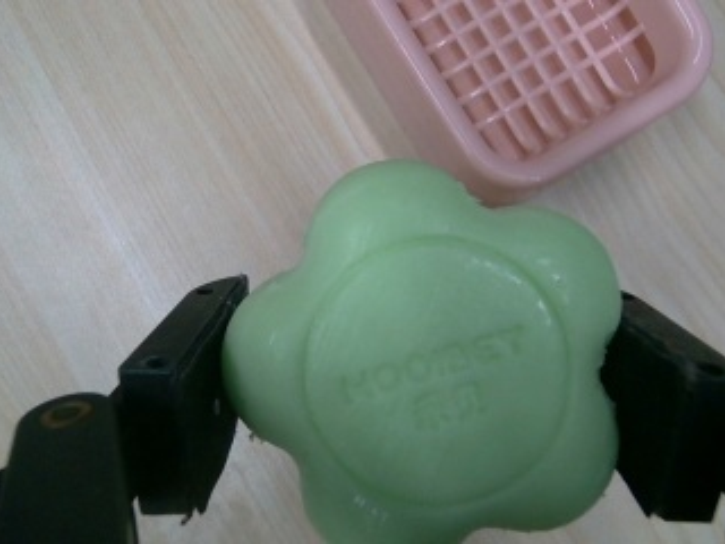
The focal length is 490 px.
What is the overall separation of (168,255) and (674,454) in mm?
151

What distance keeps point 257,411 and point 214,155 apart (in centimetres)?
11.9

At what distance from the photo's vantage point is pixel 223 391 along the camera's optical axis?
8.1cm

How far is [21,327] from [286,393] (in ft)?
0.46

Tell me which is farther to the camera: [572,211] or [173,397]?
[572,211]

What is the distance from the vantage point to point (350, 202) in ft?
0.24

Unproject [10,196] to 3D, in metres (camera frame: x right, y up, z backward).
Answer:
(-0.121, 0.026, -0.166)

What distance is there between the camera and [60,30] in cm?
17.0

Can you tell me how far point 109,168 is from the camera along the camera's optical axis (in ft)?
0.55

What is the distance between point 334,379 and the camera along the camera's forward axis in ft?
0.23

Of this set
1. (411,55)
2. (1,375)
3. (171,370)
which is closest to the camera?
(171,370)

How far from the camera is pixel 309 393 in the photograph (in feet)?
0.23

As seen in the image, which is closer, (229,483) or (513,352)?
(513,352)

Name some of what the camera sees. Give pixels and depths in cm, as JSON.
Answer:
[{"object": "green soap", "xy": [422, 375], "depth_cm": 6.9}]

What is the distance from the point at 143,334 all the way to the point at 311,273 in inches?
4.58

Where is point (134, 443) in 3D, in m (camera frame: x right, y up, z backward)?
(-0.031, -0.023, -0.067)

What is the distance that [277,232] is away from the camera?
0.17m

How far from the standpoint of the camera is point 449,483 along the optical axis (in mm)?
69
